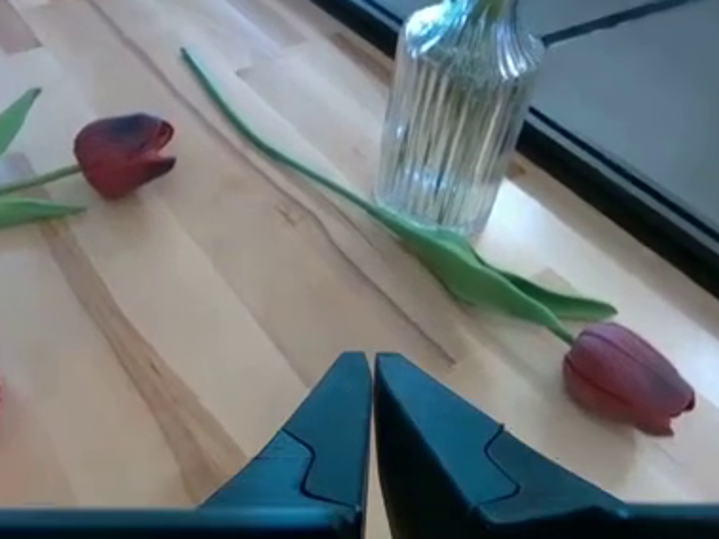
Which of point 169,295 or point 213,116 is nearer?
point 169,295

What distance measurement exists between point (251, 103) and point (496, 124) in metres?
0.158

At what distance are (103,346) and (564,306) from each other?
193 millimetres

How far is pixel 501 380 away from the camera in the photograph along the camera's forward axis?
24.8cm

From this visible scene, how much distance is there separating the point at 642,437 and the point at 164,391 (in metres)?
0.182

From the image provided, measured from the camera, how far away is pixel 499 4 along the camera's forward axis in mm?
232

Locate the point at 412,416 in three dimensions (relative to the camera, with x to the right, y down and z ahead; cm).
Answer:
(0.7, 1.9, 7.9)

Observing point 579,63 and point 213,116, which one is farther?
point 579,63

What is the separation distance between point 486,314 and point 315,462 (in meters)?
0.213

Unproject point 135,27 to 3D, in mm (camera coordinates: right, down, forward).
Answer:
(-148, -160, 398)

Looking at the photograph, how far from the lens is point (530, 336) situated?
0.866 feet

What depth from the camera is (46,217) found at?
27.7 centimetres

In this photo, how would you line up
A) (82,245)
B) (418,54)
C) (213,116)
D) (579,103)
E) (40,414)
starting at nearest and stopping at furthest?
(40,414)
(418,54)
(82,245)
(213,116)
(579,103)

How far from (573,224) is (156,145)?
20.7 centimetres

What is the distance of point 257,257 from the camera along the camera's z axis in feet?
0.908

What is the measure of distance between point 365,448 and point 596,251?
262 millimetres

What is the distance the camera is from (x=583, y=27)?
7.709ft

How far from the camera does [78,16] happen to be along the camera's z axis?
40.2 cm

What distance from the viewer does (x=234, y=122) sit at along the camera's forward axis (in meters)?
0.341

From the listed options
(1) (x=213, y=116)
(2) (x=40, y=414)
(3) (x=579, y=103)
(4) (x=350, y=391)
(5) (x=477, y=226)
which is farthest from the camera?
(3) (x=579, y=103)

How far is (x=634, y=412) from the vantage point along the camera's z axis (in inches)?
8.69

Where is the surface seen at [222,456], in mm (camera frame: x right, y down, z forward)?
(-48, 66, 213)

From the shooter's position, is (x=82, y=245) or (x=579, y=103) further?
(x=579, y=103)
